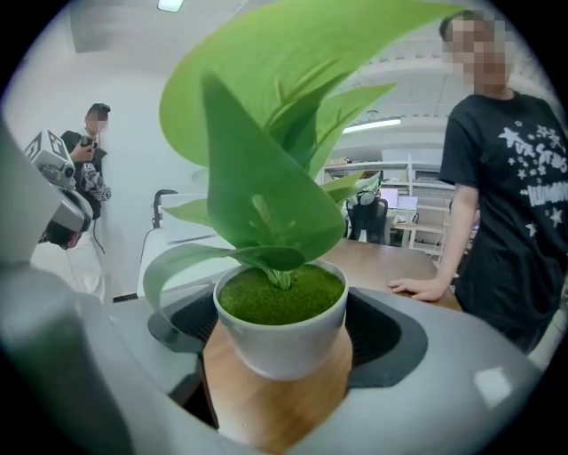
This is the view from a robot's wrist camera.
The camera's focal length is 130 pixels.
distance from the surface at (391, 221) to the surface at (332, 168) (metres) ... 2.073
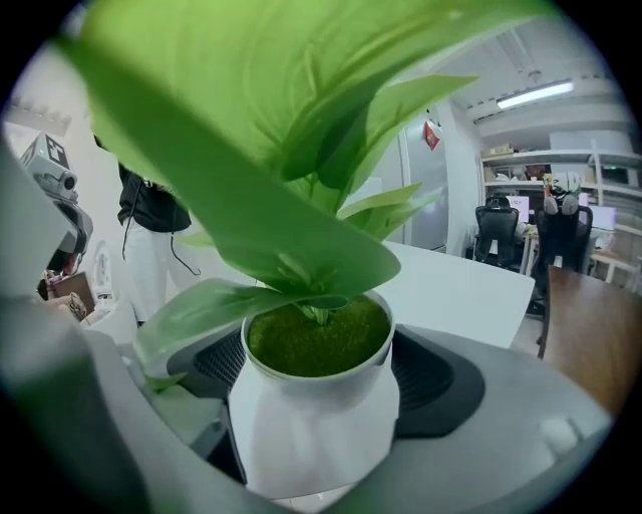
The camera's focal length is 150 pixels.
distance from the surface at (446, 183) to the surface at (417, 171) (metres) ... 0.376
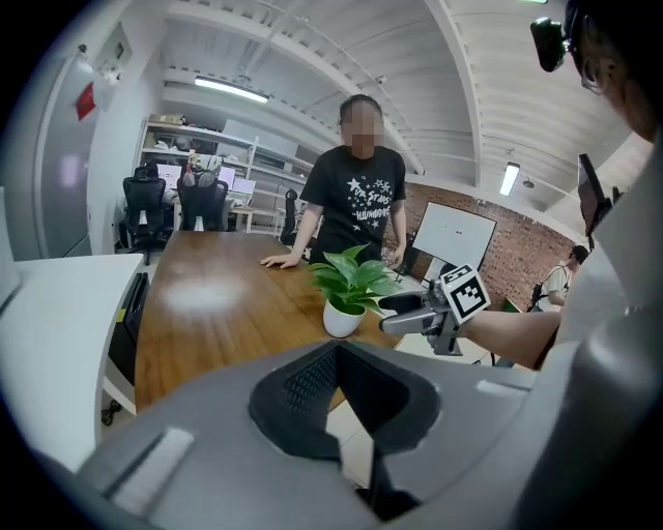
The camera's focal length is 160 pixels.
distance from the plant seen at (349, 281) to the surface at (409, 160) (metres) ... 3.877
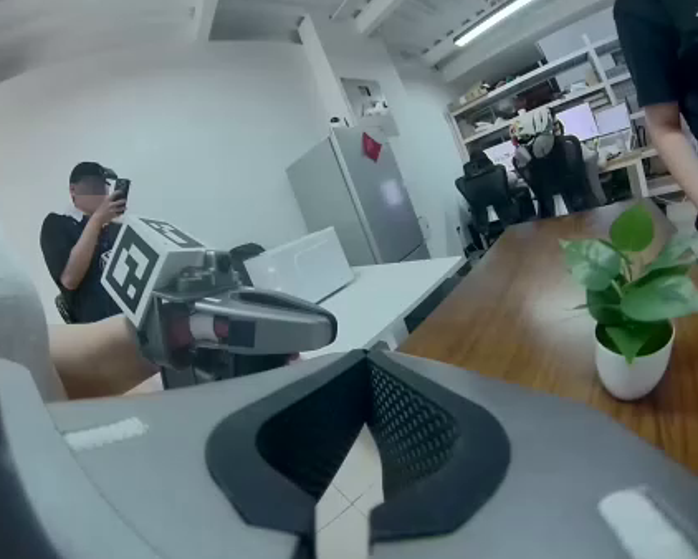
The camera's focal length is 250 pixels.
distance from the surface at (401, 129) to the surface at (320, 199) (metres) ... 1.223
